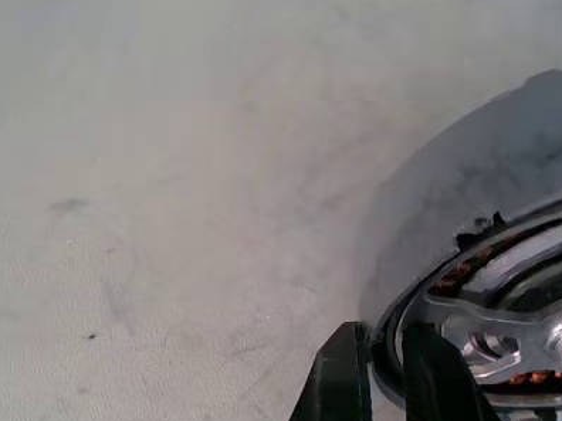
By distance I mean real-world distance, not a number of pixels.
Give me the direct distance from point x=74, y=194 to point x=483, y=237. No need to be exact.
4 inches
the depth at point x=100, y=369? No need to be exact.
5 inches
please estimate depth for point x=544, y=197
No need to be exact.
3 inches
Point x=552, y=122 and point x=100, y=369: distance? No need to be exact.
4 inches
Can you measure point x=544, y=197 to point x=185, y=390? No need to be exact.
4 inches
